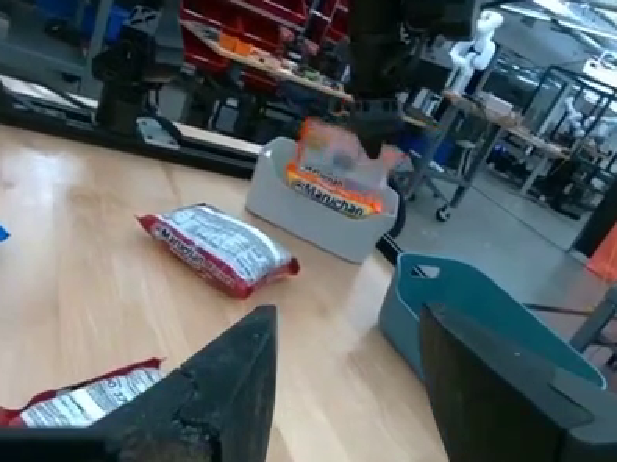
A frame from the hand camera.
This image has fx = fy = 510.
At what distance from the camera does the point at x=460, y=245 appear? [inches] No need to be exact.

roughly 152 inches

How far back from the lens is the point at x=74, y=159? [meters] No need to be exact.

roughly 0.59 meters

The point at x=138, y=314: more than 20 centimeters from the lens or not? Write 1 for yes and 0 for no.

1

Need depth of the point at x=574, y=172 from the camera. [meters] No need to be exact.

roughly 5.30 meters

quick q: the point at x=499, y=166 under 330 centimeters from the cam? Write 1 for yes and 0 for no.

0

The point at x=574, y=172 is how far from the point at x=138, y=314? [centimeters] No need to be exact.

roughly 573 centimeters

